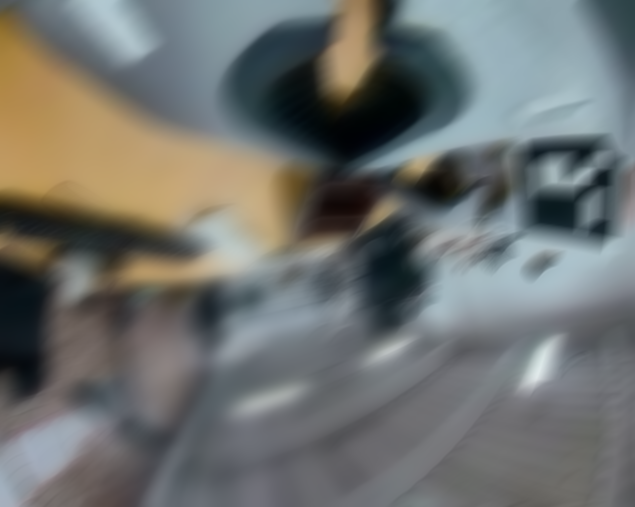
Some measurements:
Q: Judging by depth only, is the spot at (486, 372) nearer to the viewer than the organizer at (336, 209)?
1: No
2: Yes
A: 1
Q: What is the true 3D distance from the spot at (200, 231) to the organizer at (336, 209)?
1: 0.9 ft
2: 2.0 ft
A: 1
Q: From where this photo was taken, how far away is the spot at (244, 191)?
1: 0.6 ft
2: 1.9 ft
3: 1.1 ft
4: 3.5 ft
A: 3
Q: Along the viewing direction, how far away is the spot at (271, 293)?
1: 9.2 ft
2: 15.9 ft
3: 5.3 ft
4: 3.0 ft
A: 2
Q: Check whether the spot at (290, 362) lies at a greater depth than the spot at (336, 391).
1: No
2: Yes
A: 2
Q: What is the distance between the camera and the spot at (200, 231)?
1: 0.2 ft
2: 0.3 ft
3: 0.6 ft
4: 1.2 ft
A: 4
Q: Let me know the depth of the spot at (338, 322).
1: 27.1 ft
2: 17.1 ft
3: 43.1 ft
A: 2
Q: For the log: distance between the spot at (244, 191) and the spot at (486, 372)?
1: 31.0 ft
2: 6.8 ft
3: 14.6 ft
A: 3
